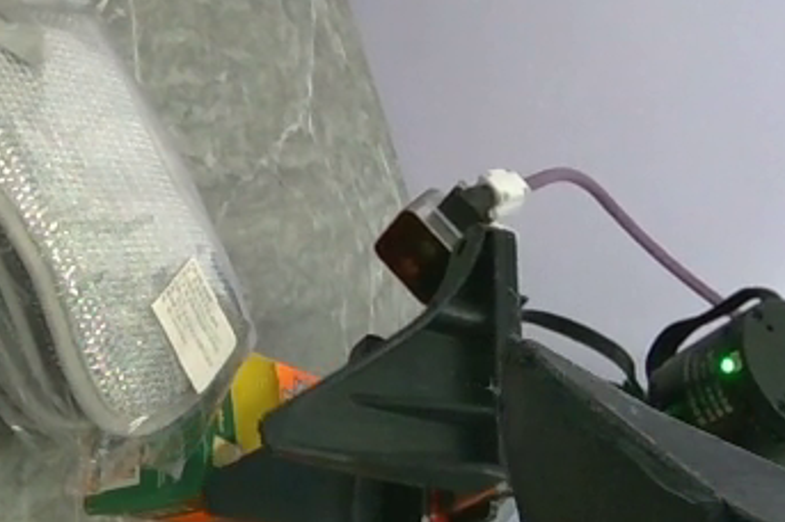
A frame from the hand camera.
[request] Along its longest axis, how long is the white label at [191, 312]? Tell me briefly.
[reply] Probably 3.8 cm.
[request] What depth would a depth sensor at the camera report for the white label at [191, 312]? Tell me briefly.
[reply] Close to 31.6 cm.
